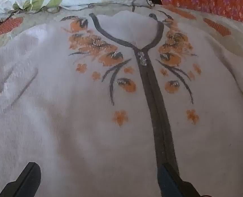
Comparing how far the surface at (10, 58) and the surface at (186, 127) are from the camera, the farther is the surface at (10, 58).
Seen from the camera, the surface at (44, 172) lies at a depth of 135 millimetres.
The camera is separated from the surface at (231, 137) by 177 millimetres.
In this image, the depth of the surface at (186, 70) is roughly 243 millimetres.
Out of the surface at (181, 163) and the surface at (128, 107), closest to the camera is the surface at (181, 163).
As the crow flies, the surface at (128, 107) to the surface at (10, 58) is 195 millimetres.
As the crow flies, the surface at (186, 70) to the surface at (44, 172) is 226 millimetres.
As the crow flies, the surface at (231, 137) to the surface at (181, 163) is 82 millimetres.
